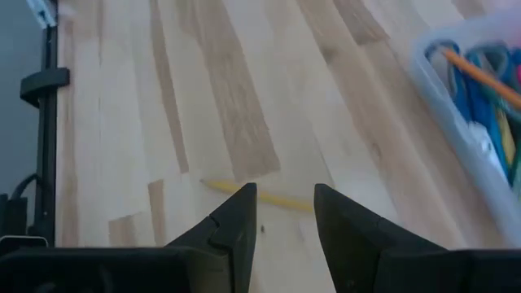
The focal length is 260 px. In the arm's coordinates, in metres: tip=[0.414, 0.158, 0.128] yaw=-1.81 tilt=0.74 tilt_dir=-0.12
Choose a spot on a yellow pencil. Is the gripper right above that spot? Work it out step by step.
Yellow pencil: pixel (223, 185)
Spot straight below the gripper: (287, 224)
Offset right in the picture ≈ -0.063 m
Offset up in the picture ≈ 0.037 m
Picture right, in the arm's axes = (cos(yaw), sin(yaw)) = (cos(-1.81), sin(-1.81)) = (-0.237, -0.972)
Picture up, in the arm's axes = (-sin(yaw), cos(yaw)) = (0.972, -0.237)
Move = offset right × picture right + offset up × picture up = -0.063 × (-0.237, -0.972) + 0.037 × (0.972, -0.237) = (0.051, 0.052) m
New position = tip + move = (0.414, 0.158) + (0.051, 0.052) = (0.465, 0.210) m
Length of the move = √(0.051² + 0.052²) = 0.073 m
Lined up (within 0.02 m)? 0.073 ≥ 0.02, so no
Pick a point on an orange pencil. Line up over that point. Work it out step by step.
Orange pencil: pixel (469, 68)
Spot straight below the gripper: (287, 224)
Offset right in the picture ≈ 0.178 m
Offset up in the picture ≈ 0.140 m
Picture right, in the arm's axes = (cos(yaw), sin(yaw)) = (cos(-1.81), sin(-1.81)) = (-0.237, -0.972)
Picture up, in the arm's axes = (-sin(yaw), cos(yaw)) = (0.972, -0.237)
Move = offset right × picture right + offset up × picture up = 0.178 × (-0.237, -0.972) + 0.140 × (0.972, -0.237) = (0.094, -0.206) m
New position = tip + move = (0.414, 0.158) + (0.094, -0.206) = (0.508, -0.048) m
Length of the move = √(0.094² + (-0.206)²) = 0.226 m
Lined up to begin with (within 0.02 m)? 0.226 ≥ 0.02, so no
